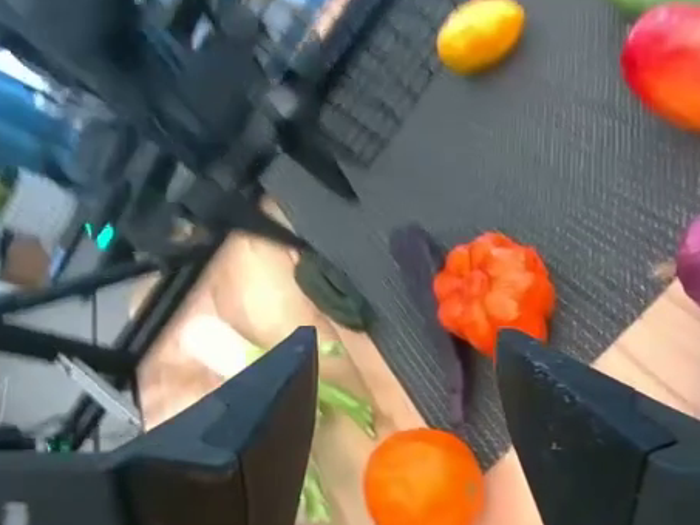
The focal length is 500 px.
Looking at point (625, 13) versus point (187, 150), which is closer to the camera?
point (187, 150)

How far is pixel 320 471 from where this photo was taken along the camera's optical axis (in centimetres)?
43.0

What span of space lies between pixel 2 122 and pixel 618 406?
496.6 cm

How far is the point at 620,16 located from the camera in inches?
14.88

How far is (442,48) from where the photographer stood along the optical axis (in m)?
0.45

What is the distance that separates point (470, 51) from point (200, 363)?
1.570ft

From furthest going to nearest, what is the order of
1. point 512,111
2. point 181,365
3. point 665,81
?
point 181,365
point 512,111
point 665,81

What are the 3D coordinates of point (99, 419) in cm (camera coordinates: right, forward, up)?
(-39.4, 79.7, -24.7)

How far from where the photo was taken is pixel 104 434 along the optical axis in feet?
2.55

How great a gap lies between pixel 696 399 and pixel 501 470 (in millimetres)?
122

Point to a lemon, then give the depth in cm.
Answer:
(482, 30), 42.5 cm

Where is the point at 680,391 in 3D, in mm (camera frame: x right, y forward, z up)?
(180, 266, -70)

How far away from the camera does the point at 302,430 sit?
0.292 feet

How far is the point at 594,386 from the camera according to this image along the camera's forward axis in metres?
0.07

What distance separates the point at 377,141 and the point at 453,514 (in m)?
0.38

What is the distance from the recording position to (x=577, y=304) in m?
0.32

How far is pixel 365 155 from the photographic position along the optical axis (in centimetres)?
54.7

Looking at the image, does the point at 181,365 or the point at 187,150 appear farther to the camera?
the point at 181,365
